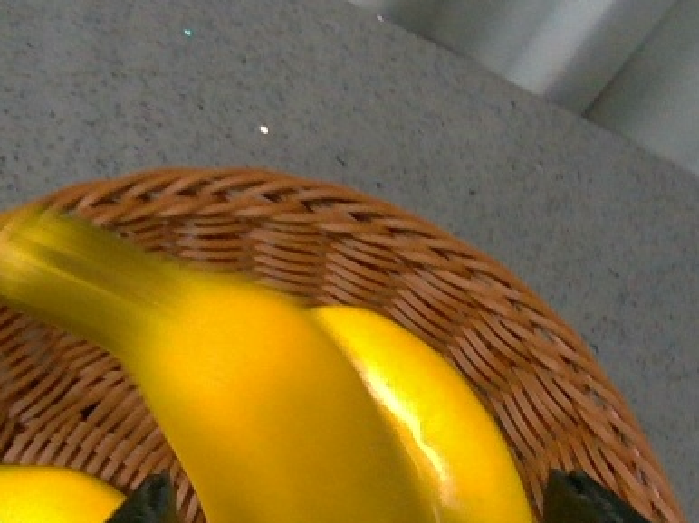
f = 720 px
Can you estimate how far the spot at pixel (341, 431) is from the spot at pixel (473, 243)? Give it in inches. About 8 inches.
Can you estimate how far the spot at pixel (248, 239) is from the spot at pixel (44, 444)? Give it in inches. About 4 inches.
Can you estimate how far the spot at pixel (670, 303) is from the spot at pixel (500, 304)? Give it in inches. About 6 inches.
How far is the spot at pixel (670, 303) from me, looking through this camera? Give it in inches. Looks like 14 inches.
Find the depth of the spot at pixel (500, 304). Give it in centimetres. Its depth is about 23 centimetres.
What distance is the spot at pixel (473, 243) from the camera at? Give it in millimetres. The camera is 333 millimetres from the spot at pixel (473, 243).
